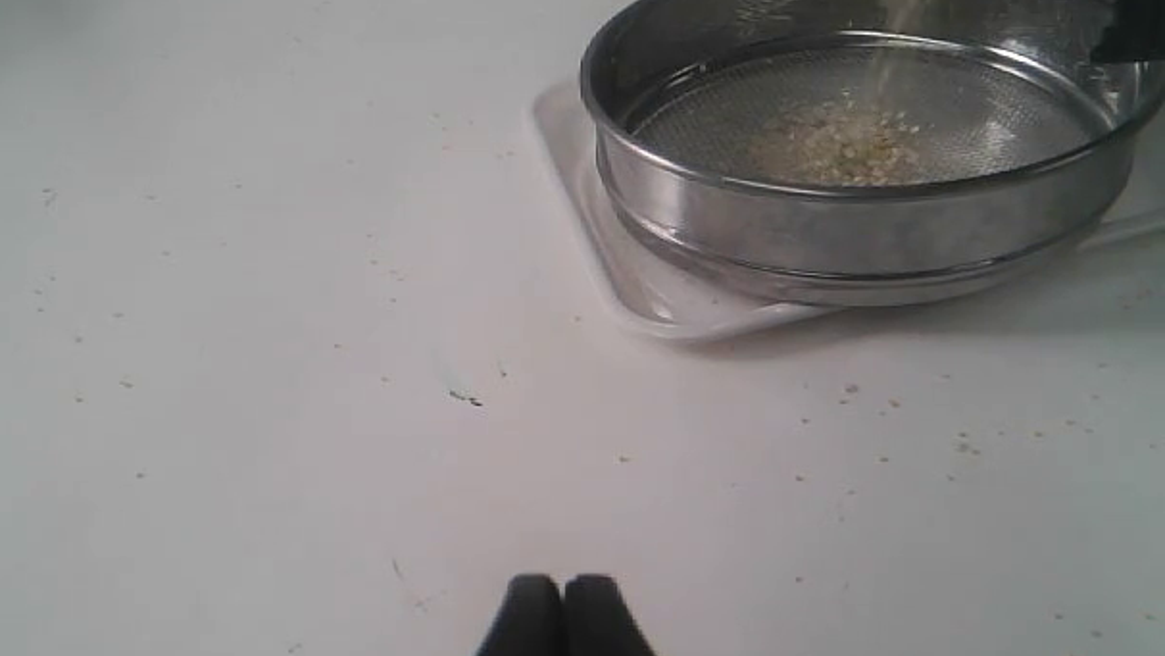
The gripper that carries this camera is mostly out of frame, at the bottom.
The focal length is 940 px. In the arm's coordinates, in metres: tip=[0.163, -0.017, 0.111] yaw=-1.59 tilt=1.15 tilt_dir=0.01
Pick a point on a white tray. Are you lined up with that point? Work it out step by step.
White tray: pixel (654, 299)
Spot straight below the gripper: below the image
Error right in the image ≈ 0.032 m
Error up in the image ≈ 0.212 m
Image right, in the arm's axes = (cos(yaw), sin(yaw)) = (cos(-1.59), sin(-1.59)) = (-0.019, -1.000)
Image up, in the arm's axes = (-sin(yaw), cos(yaw)) = (1.000, -0.019)
Move = error right × image right + error up × image up = 0.032 × (-0.019, -1.000) + 0.212 × (1.000, -0.019) = (0.211, -0.036) m
New position = tip + move = (0.163, -0.017) + (0.211, -0.036) = (0.374, -0.053) m
Distance to move = √(0.211² + (-0.036)²) = 0.214 m
Lined up (within 0.02 m)? 0.214 ≥ 0.02, so no
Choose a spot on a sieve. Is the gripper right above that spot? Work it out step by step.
Sieve: pixel (727, 93)
Spot straight below the gripper: below the image
Error right in the image ≈ 0.076 m
Error up in the image ≈ 0.348 m
Image right, in the arm's axes = (cos(yaw), sin(yaw)) = (cos(-1.59), sin(-1.59)) = (-0.019, -1.000)
Image up, in the arm's axes = (-sin(yaw), cos(yaw)) = (1.000, -0.019)
Move = error right × image right + error up × image up = 0.076 × (-0.019, -1.000) + 0.348 × (1.000, -0.019) = (0.347, -0.083) m
New position = tip + move = (0.163, -0.017) + (0.347, -0.083) = (0.510, -0.100) m
Distance to move = √(0.347² + (-0.083)²) = 0.357 m
Lined up (within 0.02 m)? 0.357 ≥ 0.02, so no
